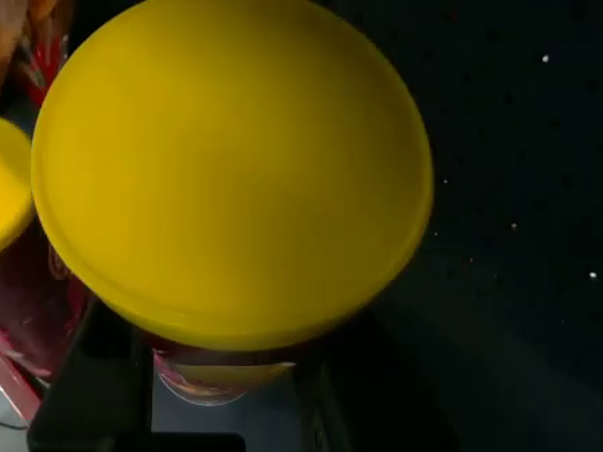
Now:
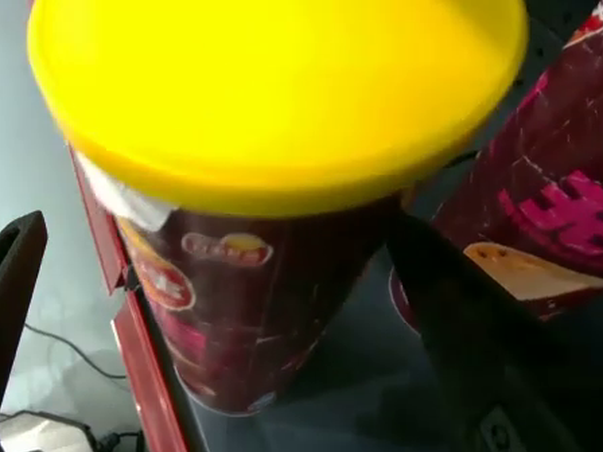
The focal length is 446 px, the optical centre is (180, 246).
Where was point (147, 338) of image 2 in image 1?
[12, 361]
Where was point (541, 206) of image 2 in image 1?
hidden
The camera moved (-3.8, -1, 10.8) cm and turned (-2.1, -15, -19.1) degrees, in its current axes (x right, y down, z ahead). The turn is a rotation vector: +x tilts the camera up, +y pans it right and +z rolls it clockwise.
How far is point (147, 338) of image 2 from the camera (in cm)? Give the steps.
Match in image 1: (12, 361)
Lens distortion: small
With the camera's turn undone = (12, 361) rotated by (2.1, 15, 19.1) degrees = (112, 299)
Shift in y = 299 - 338 = -39 px
Pixels from centre = 299 - 246 = 53 px
Depth = (focal length * move down - pixels from centre * move ahead) / shift = (446 * (-1) - 53 * 10.8) / (-39) = (-446 - 572.4) / (-39) = -1018.4 / (-39) = 26.1 cm
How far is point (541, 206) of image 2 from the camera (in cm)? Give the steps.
Match in image 1: hidden, so can't triangulate
Depth by eye ≈ 14.0 cm
